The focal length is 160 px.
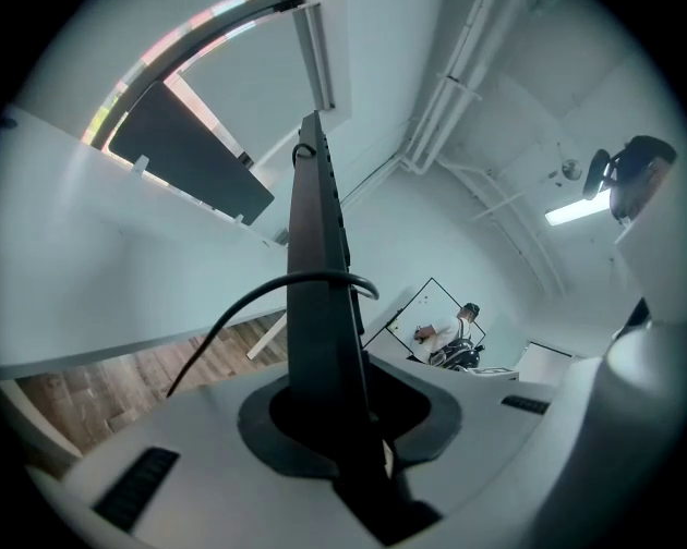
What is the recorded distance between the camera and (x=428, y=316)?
6.411 ft

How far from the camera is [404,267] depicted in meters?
2.251

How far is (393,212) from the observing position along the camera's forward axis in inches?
88.36

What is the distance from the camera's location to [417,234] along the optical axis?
223.6cm

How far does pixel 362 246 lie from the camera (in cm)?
226.9

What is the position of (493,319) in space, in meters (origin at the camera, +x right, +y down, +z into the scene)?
(2.504, 0.758, 2.131)

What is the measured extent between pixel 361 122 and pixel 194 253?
53.93 inches

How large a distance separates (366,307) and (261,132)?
2188mm

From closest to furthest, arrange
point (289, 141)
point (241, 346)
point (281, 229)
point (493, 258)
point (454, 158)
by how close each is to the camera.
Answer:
point (289, 141)
point (241, 346)
point (281, 229)
point (454, 158)
point (493, 258)

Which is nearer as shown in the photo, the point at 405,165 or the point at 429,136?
the point at 429,136

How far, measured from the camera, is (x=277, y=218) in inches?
47.25

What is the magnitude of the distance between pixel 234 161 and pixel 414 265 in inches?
89.89

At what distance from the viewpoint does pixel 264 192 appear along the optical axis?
2.585 feet

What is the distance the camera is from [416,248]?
2239mm

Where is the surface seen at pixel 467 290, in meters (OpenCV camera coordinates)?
(1.914, 0.245, 2.188)

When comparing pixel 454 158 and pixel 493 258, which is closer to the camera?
pixel 454 158

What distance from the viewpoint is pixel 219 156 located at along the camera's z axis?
0.456 metres

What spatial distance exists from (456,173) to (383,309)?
7.918 feet

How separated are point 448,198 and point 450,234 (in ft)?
1.950

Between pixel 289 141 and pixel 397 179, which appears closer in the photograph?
pixel 289 141

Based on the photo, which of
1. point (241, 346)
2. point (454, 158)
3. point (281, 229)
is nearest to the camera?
point (241, 346)

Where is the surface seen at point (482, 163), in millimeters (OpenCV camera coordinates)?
(2036, -1631, 1702)

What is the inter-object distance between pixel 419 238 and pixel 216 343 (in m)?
2.577
